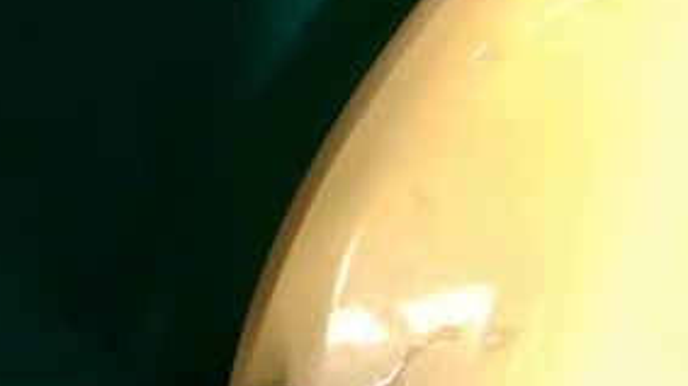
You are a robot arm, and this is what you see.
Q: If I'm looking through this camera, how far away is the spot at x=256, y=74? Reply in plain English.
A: Seen from the camera, the spot at x=256, y=74 lies at a depth of 0.082 m.
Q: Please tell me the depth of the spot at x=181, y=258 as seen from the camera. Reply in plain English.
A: The photo places the spot at x=181, y=258 at a depth of 0.089 m.
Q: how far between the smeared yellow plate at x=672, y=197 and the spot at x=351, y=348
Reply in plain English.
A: The real-world distance between the smeared yellow plate at x=672, y=197 and the spot at x=351, y=348 is approximately 0.040 m.
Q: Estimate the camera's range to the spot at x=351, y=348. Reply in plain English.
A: In camera coordinates, the spot at x=351, y=348 has a depth of 0.090 m.
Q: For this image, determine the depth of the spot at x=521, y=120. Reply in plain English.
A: In this image, the depth of the spot at x=521, y=120 is roughly 0.087 m.
